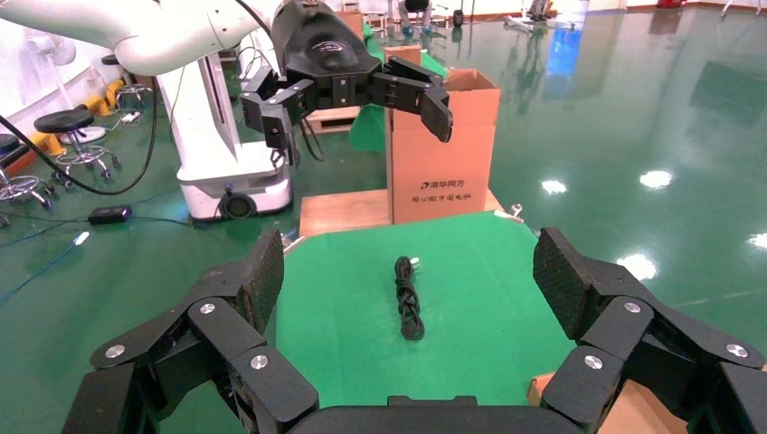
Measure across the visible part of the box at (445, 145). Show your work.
Real size ≈ 39.1 cm
Endpoints: (387, 147), (492, 145)
Size in the image = √((492 - 387)² + (147 - 145)²) = 105 px
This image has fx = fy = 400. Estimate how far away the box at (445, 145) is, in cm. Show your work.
Depth = focal length · real size / size in the image = 400 · 39.1 / 105 = 149.0 cm
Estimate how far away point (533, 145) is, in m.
2.663
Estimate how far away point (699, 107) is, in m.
3.126
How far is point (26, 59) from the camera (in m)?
3.156
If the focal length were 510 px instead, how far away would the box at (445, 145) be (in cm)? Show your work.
Depth = focal length · real size / size in the image = 510 · 39.1 / 105 = 189.9 cm
